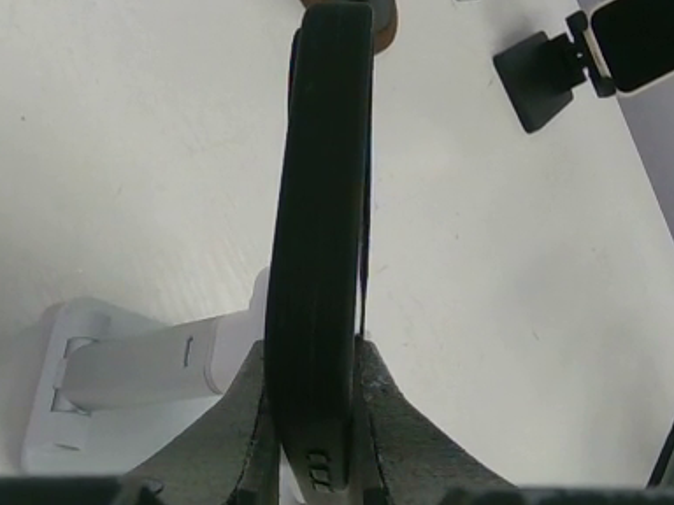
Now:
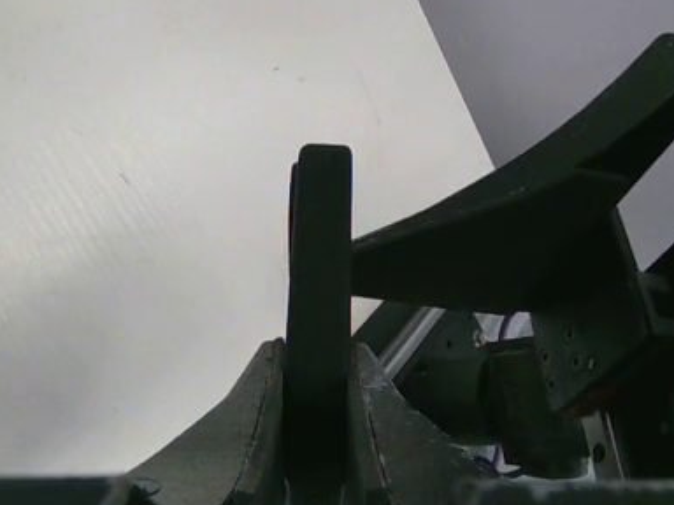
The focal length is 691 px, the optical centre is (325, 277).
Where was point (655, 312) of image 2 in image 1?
out of view
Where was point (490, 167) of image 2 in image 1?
out of view
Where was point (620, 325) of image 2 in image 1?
out of view
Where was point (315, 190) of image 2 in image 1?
moved
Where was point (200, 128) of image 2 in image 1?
[565, 297]
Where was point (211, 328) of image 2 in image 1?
[586, 457]
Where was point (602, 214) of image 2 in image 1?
moved
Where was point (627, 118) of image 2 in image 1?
moved
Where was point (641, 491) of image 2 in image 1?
on the gripper
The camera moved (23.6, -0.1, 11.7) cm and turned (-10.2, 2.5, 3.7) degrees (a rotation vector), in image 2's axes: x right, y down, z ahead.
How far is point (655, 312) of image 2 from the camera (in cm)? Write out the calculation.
In image 1: out of view, so can't triangulate
Depth ≈ 18.4 cm
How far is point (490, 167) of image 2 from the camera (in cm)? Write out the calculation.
In image 1: out of view, so can't triangulate
Depth ≈ 67.1 cm
